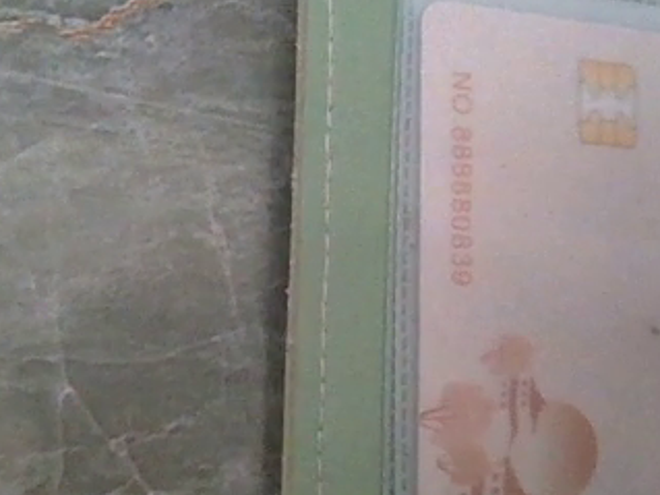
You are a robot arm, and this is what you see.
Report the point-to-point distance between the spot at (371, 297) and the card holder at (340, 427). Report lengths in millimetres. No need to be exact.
16
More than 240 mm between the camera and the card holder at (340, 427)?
No
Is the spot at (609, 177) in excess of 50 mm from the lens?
Yes
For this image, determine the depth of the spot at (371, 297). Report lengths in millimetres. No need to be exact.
98
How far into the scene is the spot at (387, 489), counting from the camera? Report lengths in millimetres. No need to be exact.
96
